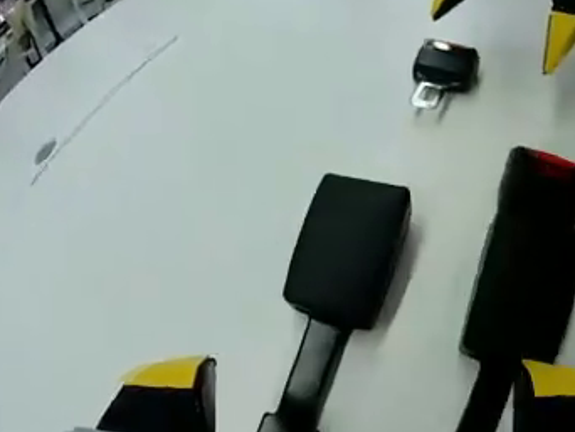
Q1. Please give distance of the spot at pixel <411, 328> from the spot at pixel <105, 244>. In m, please.
A1. 0.217 meters or so.

Q2. Looking at this photo, what's the depth of the spot at pixel <105, 244>? In m, please.
A2. Roughly 0.246 meters.

Q3. Is it the case that the spot at pixel <74, 306> lies farther from the camera than the spot at pixel <411, 328>? Yes or no?
A3. Yes

Q4. What is the Euclidean distance between the spot at pixel <100, 71> and the spot at pixel <387, 197>? In m, please.
A4. They're about 0.468 meters apart.

Q5. Could you work out the distance between the spot at pixel <69, 44> and the spot at pixel <74, 306>? In m, please.
A5. ~0.650 meters

Q6. Quick one: the spot at pixel <69, 44> nearer the lens than the spot at pixel <434, 143>? Yes or no?
A6. No

Q7. How far does the camera sit from the spot at pixel <387, 197>? In m, please.
A7. Estimated at 0.174 meters.

